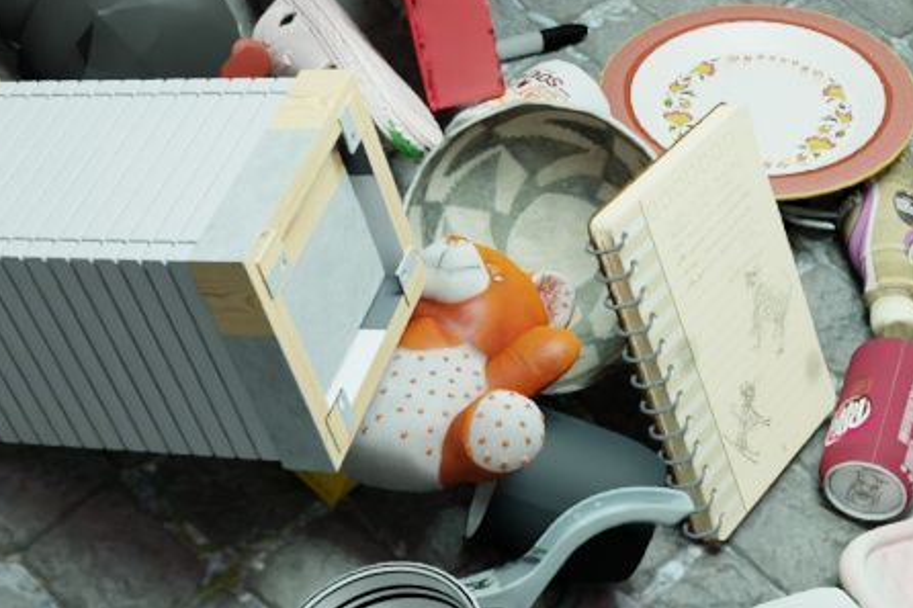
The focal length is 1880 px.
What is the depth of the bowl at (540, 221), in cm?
117.2
